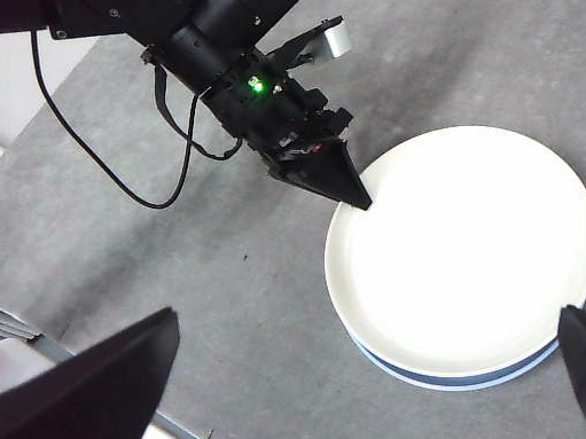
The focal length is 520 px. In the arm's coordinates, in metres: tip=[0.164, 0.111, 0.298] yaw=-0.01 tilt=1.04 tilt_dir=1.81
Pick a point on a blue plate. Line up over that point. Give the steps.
Blue plate: pixel (453, 382)
Spot straight below the gripper: below the image
Offset right in the image ≈ -0.039 m
Offset up in the image ≈ 0.057 m
Image right, in the arm's axes = (cos(yaw), sin(yaw)) = (cos(-0.01), sin(-0.01)) = (1.000, -0.010)
Image up, in the arm's axes = (-sin(yaw), cos(yaw)) = (0.010, 1.000)
Move = offset right * image right + offset up * image up = -0.039 * (1.000, -0.010) + 0.057 * (0.010, 1.000) = (-0.038, 0.057) m
New position = tip + move = (0.164, 0.111) + (-0.038, 0.057) = (0.126, 0.168) m
Length of the move = sqrt((-0.038)^2 + 0.057^2) = 0.069 m
Lined up to begin with (within 0.02 m)? 0.069 >= 0.02, so no
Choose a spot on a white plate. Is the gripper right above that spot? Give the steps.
White plate: pixel (462, 247)
Spot straight below the gripper: below the image
Offset right in the image ≈ -0.022 m
Offset up in the image ≈ 0.159 m
Image right, in the arm's axes = (cos(yaw), sin(yaw)) = (cos(-0.01), sin(-0.01)) = (1.000, -0.010)
Image up, in the arm's axes = (-sin(yaw), cos(yaw)) = (0.010, 1.000)
Move = offset right * image right + offset up * image up = -0.022 * (1.000, -0.010) + 0.159 * (0.010, 1.000) = (-0.020, 0.159) m
New position = tip + move = (0.164, 0.111) + (-0.020, 0.159) = (0.144, 0.270) m
Length of the move = sqrt((-0.020)^2 + 0.159^2) = 0.160 m
Lined up (within 0.02 m)? 0.160 >= 0.02, so no
